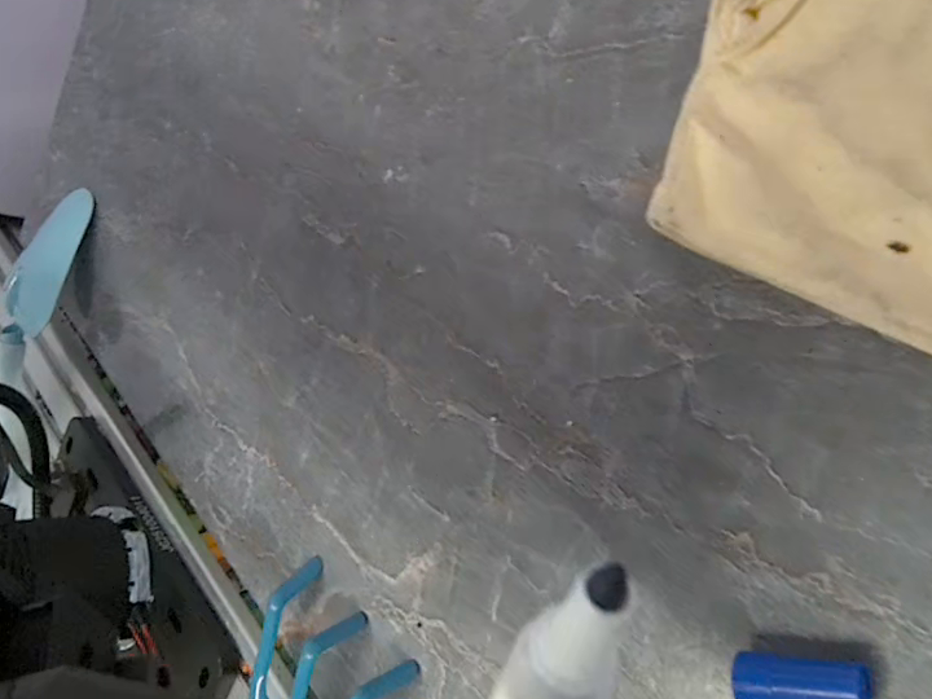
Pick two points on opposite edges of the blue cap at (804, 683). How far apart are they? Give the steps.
Real span: about 3.5 cm
Endpoints: (732, 677), (871, 690)
Apparent span = sqrt((871 - 732)^2 + (690 - 677)^2) = 140 px
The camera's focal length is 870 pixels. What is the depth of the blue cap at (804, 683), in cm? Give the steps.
Distance from the camera = focal length * real span / apparent span = 870 * 3.5 / 140 = 21.8 cm
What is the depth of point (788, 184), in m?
0.245
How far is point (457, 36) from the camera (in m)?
0.341
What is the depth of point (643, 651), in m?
0.273
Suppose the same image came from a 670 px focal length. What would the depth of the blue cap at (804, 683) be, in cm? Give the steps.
Distance from the camera = focal length * real span / apparent span = 670 * 3.5 / 140 = 16.8 cm
